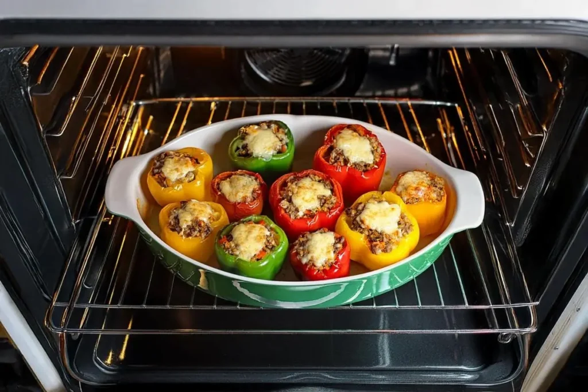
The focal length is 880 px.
Before I do anything, I need to know how wide the red stuffed pepper located at column 351, row 159 is. Roughly is fine. -> 83 millimetres
I'm curious how wide the yellow stuffed pepper located at column 378, row 229 is. Roughly is fine. -> 81 millimetres
Report the depth value at the yellow stuffed pepper located at column 378, row 229. Roughly is fine. -> 899 millimetres
Set the gripper width for the green stuffed pepper located at column 251, row 247: how wide is it? Roughly is fine. -> 74 millimetres
